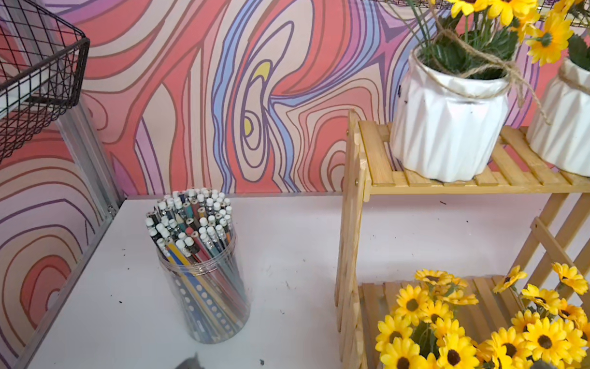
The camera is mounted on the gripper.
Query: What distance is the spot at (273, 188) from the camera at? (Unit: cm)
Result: Approx. 72.4 cm
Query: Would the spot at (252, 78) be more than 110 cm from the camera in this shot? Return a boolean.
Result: False
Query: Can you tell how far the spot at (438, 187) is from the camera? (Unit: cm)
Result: Approx. 25.6 cm
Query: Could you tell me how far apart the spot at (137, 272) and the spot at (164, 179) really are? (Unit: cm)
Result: Approx. 20.3 cm
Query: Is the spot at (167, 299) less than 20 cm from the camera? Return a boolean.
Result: False
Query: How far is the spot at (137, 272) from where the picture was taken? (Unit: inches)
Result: Approx. 22.1 in
